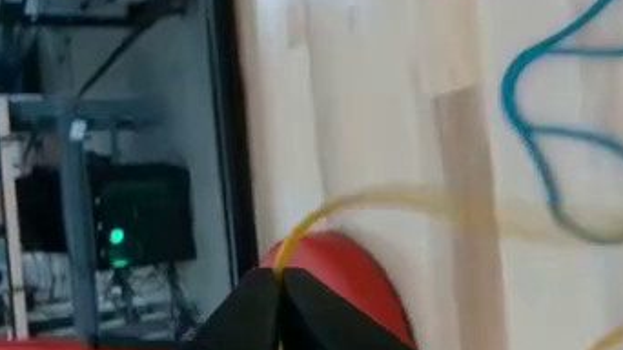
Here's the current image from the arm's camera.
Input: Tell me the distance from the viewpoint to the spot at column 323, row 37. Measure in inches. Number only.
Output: 14.3
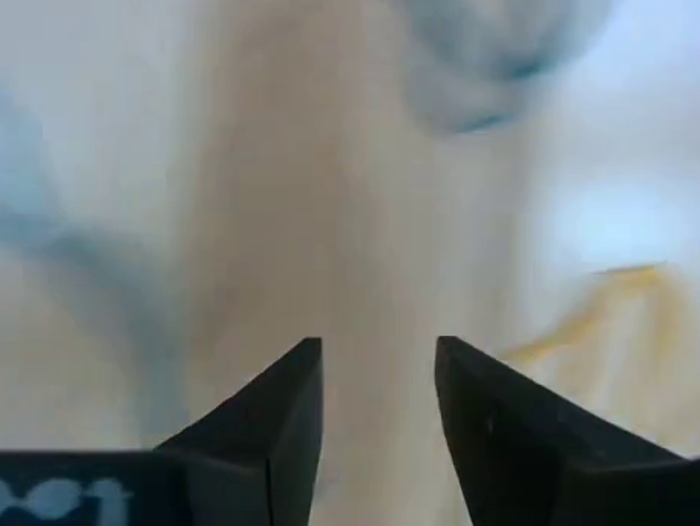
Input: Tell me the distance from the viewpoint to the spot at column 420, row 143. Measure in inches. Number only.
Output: 6.0
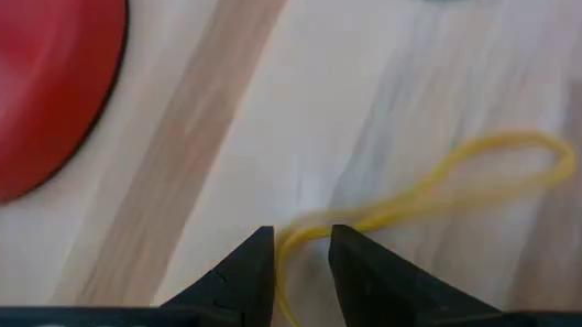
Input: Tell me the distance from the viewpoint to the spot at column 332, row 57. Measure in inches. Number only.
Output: 3.6
